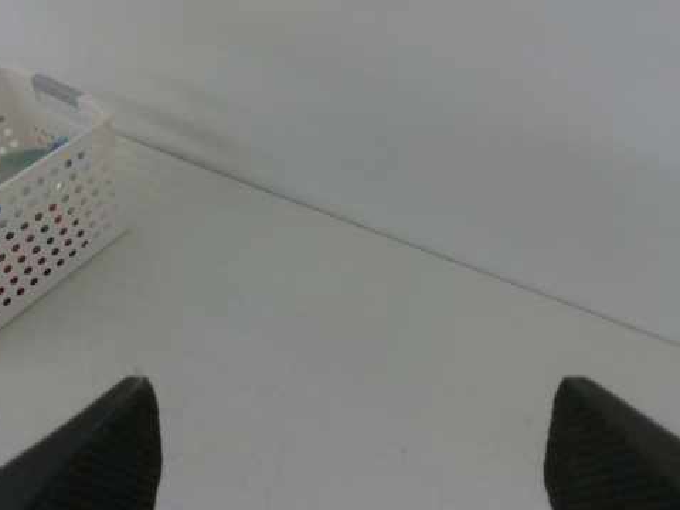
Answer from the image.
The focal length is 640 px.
From where this photo was taken, how far away is the point at <21, 299>?
=> ~600 millimeters
Can you tell me whether the point at <214, 61> or the point at <649, 208> is closer to the camera?
=> The point at <649, 208>
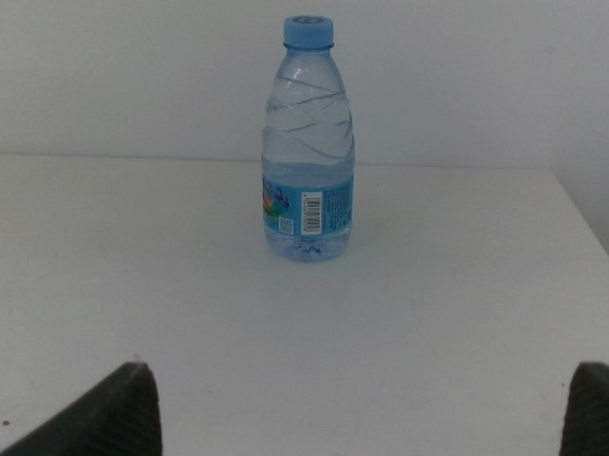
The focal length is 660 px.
From where this photo was taken, how far away is the point at <256, 304>?
=> ~433 millimeters
Can you tell me whether the point at <470, 373> or the point at <162, 6> is closer to the camera?
=> The point at <470, 373>
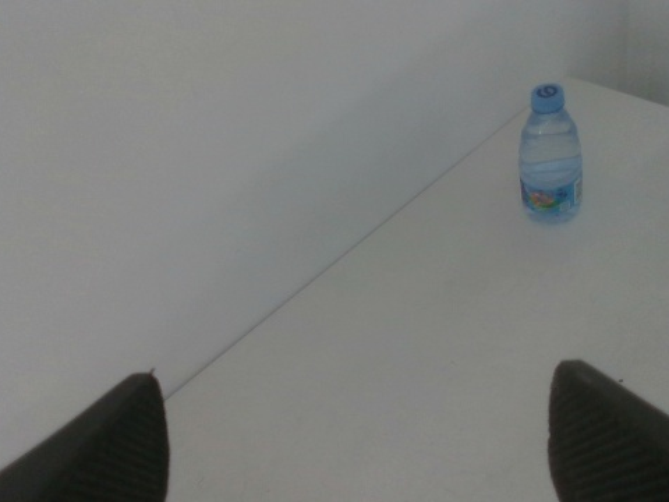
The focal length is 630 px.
From where this photo was taken, how far away is the point at <155, 134>?
=> ~557 millimeters
Can you tell me whether the point at <276, 88> or the point at <240, 359> is closer to the camera?
=> The point at <276, 88>
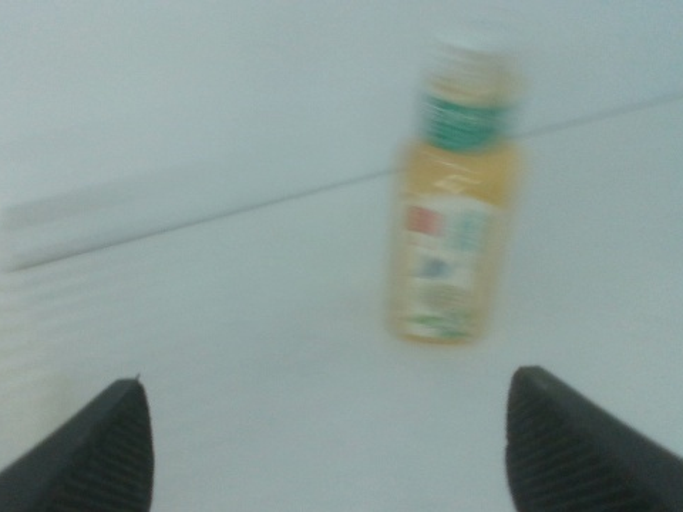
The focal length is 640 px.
From where this photo was taken, how far away is the point at <115, 352>?
=> ~441 millimeters
Can you tell me whether the point at <152, 39> or the point at <352, 111> is closer to the camera?
=> The point at <152, 39>
